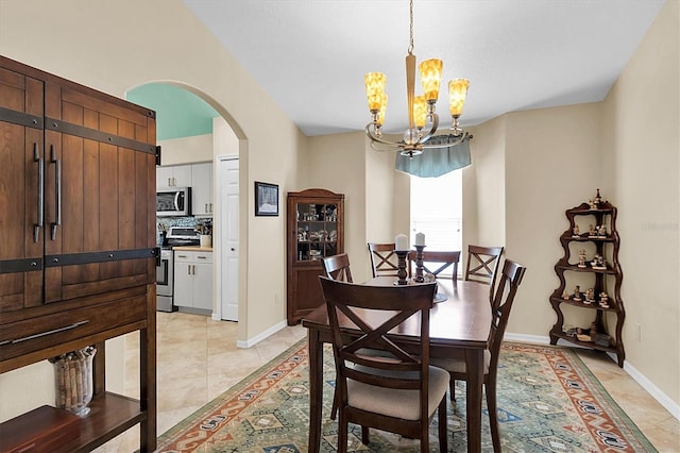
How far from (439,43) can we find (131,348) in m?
4.01

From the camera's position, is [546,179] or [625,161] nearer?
[625,161]

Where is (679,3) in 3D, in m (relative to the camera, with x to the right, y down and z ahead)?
(2.06, -1.35, 2.09)

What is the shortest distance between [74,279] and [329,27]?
238 centimetres

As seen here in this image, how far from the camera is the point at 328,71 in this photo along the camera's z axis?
10.7ft

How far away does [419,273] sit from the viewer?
8.16 ft

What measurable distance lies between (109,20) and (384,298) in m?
2.34

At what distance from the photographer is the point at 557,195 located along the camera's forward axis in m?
3.49

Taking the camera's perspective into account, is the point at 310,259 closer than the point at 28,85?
No

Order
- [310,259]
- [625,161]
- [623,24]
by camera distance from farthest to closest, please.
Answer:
[310,259] → [625,161] → [623,24]

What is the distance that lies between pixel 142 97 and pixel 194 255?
207cm

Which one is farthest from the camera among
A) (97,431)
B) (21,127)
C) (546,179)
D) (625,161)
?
(546,179)

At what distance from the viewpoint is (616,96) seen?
3039 millimetres

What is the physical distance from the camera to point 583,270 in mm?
3234

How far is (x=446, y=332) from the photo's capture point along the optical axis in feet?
5.06

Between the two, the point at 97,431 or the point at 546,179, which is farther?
the point at 546,179

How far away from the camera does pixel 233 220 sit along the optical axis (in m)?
4.39

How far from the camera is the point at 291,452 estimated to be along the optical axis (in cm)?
185

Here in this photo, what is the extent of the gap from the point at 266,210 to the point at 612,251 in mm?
3364

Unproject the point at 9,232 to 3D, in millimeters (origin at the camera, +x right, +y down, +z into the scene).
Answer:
(-1235, 22, 1287)

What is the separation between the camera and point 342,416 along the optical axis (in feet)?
5.02

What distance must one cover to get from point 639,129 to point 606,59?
0.62 metres

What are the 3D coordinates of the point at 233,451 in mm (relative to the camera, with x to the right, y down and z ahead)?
(-574, 1208, 1854)
